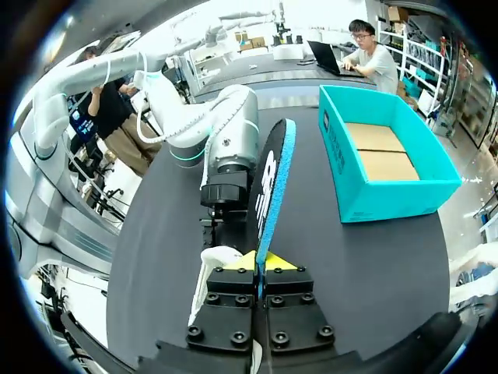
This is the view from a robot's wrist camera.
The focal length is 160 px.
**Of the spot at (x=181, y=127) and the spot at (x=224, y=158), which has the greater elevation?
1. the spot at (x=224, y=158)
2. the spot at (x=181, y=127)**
2

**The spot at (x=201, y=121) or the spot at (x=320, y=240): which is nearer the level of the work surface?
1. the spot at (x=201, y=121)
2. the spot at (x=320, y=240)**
2

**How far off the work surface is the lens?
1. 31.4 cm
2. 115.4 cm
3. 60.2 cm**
1

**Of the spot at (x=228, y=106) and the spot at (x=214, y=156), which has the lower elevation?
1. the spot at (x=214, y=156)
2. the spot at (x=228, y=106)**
1

